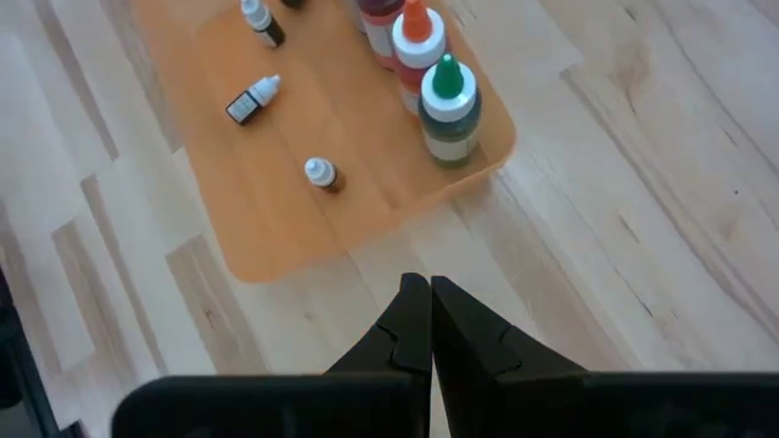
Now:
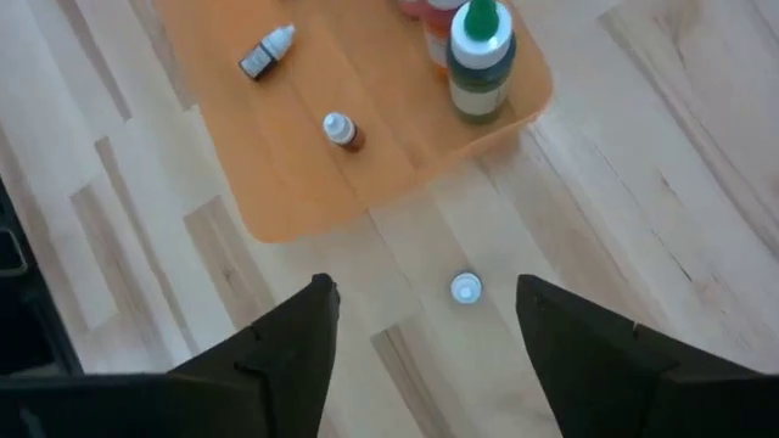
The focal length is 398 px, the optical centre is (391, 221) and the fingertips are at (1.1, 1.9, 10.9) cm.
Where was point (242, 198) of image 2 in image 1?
[225, 238]
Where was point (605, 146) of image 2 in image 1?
[569, 190]
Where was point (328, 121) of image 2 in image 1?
[309, 165]
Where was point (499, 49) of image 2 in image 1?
[464, 106]
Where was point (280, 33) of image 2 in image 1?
[266, 82]
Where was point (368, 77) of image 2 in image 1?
[349, 123]
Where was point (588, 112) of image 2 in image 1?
[553, 158]
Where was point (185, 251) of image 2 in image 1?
[166, 289]
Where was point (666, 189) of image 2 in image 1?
[626, 230]
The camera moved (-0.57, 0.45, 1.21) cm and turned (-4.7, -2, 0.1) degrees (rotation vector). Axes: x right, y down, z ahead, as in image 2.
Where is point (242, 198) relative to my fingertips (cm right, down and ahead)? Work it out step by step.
Match in image 1: (225, 238)
Lens distortion: small
Without the rotation = (225, 238) rotated by (4.7, 2, -0.1) degrees = (241, 206)
Parallax in y = 206 − 198 = 8 px, too small to triangulate
Estimated depth ≈ 30.3 cm
Right of the camera = (x − centre x) × depth ÷ focal length = (242 − 391) × 30.3 ÷ 398 = -11.3 cm
Down from the camera = (y − centre y) × depth ÷ focal length = (198 − 221) × 30.3 ÷ 398 = -1.8 cm
From the fingertips = (right, down, depth) − fingertips = (-11.3, -1.8, 30.3) − (1.1, 1.9, 10.9) = (-12.4, -3.7, 19.4) cm
Would the fingertips close on that exact spot? no
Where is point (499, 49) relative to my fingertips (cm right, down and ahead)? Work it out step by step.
Match in image 1: (464, 106)
Lens distortion: small
Without the rotation = (464, 106) rotated by (4.7, 2, -0.1) degrees = (480, 69)
Parallax in y = 69 − 49 = 20 px
Pixels from centre = 69 − 221 = -152 px
Depth = (focal length × move down − pixels from centre × move ahead) ÷ parallax = (398 × 0.45 − (-152) × 1.21) ÷ 20 = (179.1 − (-183.92)) ÷ 20 = 363.02 ÷ 20 = 18.2 cm
Right of the camera = (x − centre x) × depth ÷ focal length = (499 − 391) × 18.2 ÷ 398 = 4.9 cm
Down from the camera = (y − centre y) × depth ÷ focal length = (49 − 221) × 18.2 ÷ 398 = -7.9 cm
From the fingertips = (right, down, depth) − fingertips = (4.9, -7.9, 18.2) − (1.1, 1.9, 10.9) = (3.8, -9.8, 7.3) cm
Would the fingertips close on that exact spot? no
